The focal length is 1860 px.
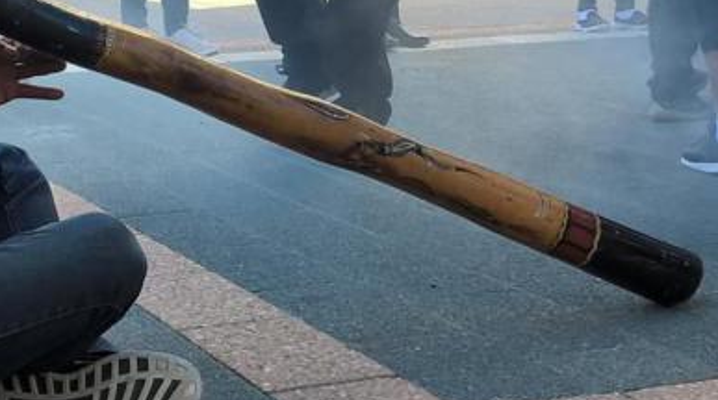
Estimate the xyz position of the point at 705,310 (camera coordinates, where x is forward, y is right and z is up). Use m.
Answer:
(3.70, 0.68, -0.22)

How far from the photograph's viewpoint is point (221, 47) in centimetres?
808

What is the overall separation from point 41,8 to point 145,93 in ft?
12.8

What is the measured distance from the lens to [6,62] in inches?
117

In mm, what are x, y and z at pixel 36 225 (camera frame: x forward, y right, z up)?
(2983, -523, -41)

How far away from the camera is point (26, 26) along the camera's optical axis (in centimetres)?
288

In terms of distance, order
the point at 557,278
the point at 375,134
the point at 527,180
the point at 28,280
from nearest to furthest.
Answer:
the point at 28,280
the point at 375,134
the point at 557,278
the point at 527,180

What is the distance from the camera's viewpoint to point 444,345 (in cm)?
345

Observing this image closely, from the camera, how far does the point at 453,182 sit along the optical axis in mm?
3364

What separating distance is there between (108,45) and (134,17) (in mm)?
5280

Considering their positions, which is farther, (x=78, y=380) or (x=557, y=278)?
(x=557, y=278)

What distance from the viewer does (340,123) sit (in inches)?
128

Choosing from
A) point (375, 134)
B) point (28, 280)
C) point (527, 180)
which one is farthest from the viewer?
point (527, 180)

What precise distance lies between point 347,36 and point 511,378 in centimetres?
253

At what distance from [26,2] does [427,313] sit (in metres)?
1.16

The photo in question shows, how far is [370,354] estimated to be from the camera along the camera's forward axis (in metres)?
3.39

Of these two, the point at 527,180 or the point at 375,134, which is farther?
the point at 527,180

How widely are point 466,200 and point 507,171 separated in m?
1.87

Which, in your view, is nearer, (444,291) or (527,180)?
(444,291)

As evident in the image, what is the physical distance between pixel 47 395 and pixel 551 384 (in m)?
0.88

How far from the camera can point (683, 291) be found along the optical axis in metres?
3.67

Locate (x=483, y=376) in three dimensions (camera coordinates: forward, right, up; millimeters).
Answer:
(3245, 214, -306)

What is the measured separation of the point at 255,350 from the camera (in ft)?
11.1
